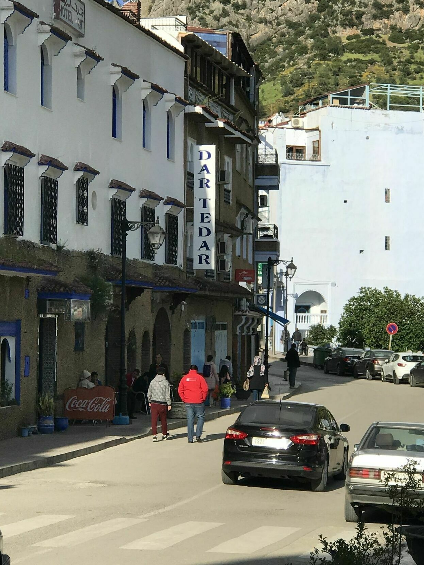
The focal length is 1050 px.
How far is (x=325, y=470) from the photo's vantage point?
1735cm

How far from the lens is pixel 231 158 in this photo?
47.1 metres

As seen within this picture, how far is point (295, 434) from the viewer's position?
17.0 metres

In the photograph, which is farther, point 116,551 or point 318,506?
point 318,506

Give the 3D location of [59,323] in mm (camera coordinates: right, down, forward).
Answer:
(-3837, 1039, 26552)

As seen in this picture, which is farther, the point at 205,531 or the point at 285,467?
the point at 285,467

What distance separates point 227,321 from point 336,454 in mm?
28884

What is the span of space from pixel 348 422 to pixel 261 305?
35.7 meters

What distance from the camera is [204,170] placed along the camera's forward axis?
37.8 m

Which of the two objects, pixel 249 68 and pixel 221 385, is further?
pixel 249 68

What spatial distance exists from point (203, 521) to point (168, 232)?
23851 mm

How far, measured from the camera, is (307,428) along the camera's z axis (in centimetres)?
1717

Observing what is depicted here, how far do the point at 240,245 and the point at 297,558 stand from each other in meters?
39.7

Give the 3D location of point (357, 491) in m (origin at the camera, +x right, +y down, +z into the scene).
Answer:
(1.87, 2.69, 13.56)

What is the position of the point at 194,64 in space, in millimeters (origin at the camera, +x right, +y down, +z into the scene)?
(-701, -8575, 41405)

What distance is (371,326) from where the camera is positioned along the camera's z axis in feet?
240

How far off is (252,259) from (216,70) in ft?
40.0

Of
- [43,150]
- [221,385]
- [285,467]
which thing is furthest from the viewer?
[221,385]

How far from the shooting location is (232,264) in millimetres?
48126

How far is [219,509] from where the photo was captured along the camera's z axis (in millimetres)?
14770

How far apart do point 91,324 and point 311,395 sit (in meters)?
16.4

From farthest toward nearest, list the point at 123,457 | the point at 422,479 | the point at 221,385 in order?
1. the point at 221,385
2. the point at 123,457
3. the point at 422,479

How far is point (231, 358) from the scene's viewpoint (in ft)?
158
